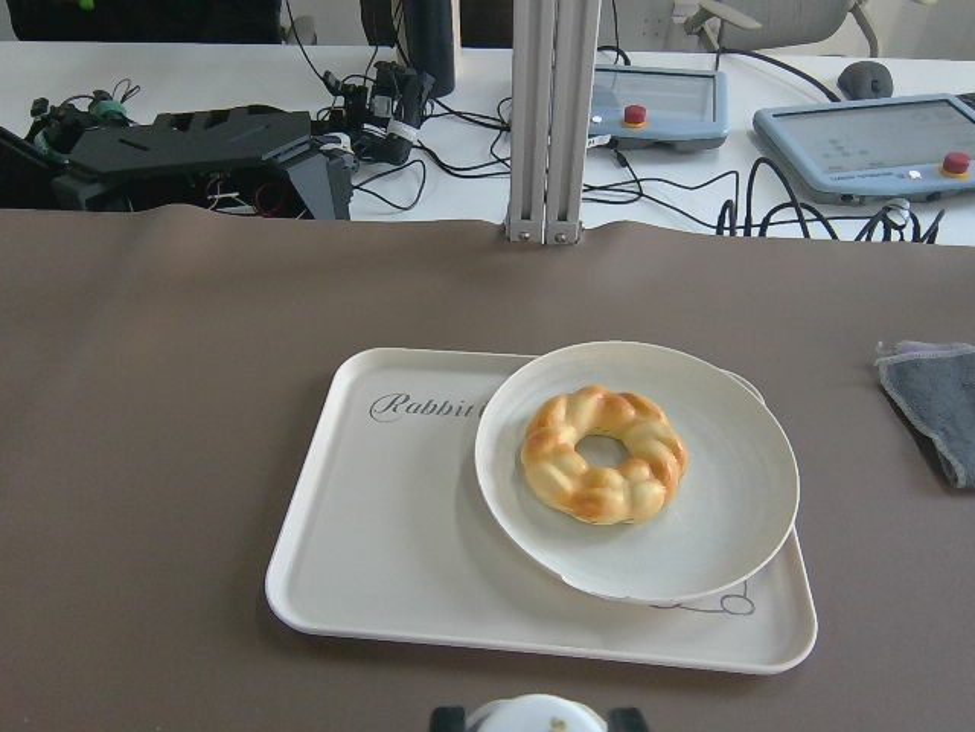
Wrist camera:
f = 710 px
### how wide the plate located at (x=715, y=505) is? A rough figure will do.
roughly 8 inches

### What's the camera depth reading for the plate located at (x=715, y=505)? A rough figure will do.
roughly 17 inches

